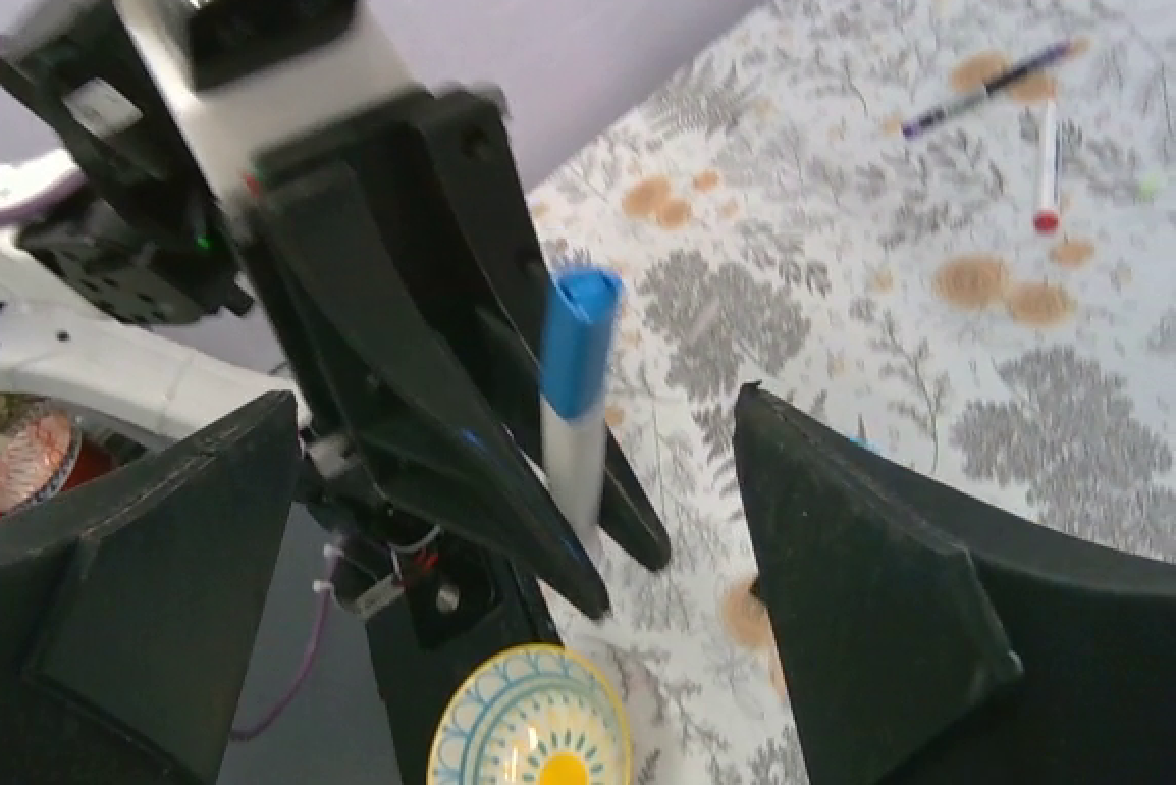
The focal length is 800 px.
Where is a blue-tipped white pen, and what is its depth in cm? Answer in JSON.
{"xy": [585, 296], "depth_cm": 13.4}
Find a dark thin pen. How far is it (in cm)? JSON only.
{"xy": [942, 113], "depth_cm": 56.5}
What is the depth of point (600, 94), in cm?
80.5
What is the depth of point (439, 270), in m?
0.208
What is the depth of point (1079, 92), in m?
0.516
